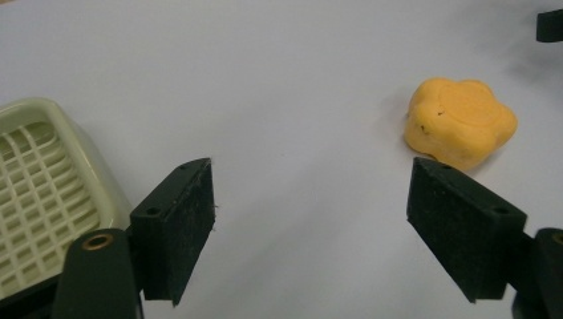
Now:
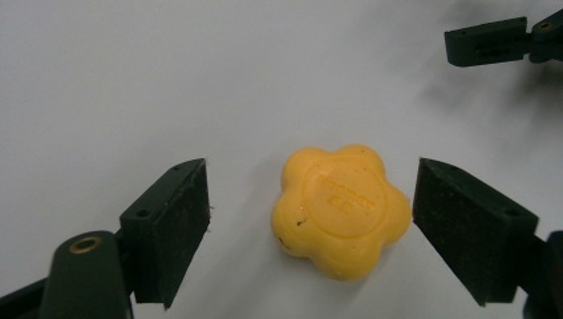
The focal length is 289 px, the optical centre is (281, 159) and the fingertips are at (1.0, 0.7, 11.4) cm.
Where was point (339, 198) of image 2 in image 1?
[466, 104]
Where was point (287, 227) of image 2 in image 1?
[430, 117]
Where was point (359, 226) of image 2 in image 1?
[482, 120]
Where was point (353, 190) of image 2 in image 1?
[476, 101]
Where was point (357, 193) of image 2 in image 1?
[479, 103]
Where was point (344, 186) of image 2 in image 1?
[469, 98]
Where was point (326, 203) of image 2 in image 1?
[457, 105]
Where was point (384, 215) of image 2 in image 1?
[499, 117]
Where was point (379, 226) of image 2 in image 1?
[495, 123]
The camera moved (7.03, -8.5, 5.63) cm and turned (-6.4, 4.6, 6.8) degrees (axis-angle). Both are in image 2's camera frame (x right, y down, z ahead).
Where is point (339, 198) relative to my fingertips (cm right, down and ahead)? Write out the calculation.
Same point in image 1: (466, 104)
Lens distortion: small
Corrected for the turn = (466, 104) rotated by (6.4, -4.6, -6.8) degrees = (431, 53)
Shift in y = 53 - 198 = -145 px
Pixels from centre = 53 - 159 = -106 px
Depth = (focal length * move down - pixels from centre * move ahead) / shift = (289 * (-8.5) - (-106) * 5.63) / (-145) = (-2456.5 - (-596.78)) / (-145) = -1859.72 / (-145) = 12.8 cm
Right of the camera = (x - centre x) * depth / focal length = (339 - 281) * 12.8 / 289 = 2.6 cm
Down from the camera = (y - centre y) * depth / focal length = (198 - 159) * 12.8 / 289 = 1.7 cm
From the fingertips = (right, down, depth) - fingertips = (2.6, 1.7, 12.8) - (1.0, 0.7, 11.4) = (1.6, 1.0, 1.4) cm
Between the fingers? maybe
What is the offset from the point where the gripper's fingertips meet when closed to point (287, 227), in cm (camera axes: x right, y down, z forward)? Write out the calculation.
Same point in image 1: (430, 117)
Lens distortion: small
Corrected for the turn = (430, 117) rotated by (6.4, -4.6, -6.8) degrees = (397, 70)
Shift in y = 70 - 227 = -157 px
Pixels from centre = 70 - 159 = -89 px
Depth = (focal length * move down - pixels from centre * move ahead) / shift = (289 * (-8.5) - (-89) * 5.63) / (-157) = (-2456.5 - (-501.07)) / (-157) = -1955.43 / (-157) = 12.5 cm
Right of the camera = (x - centre x) * depth / focal length = (287 - 281) * 12.5 / 289 = 0.3 cm
Down from the camera = (y - centre y) * depth / focal length = (227 - 159) * 12.5 / 289 = 2.9 cm
From the fingertips = (right, down, depth) - fingertips = (0.3, 2.9, 12.5) - (1.0, 0.7, 11.4) = (-0.7, 2.2, 1.1) cm
Between the fingers? no
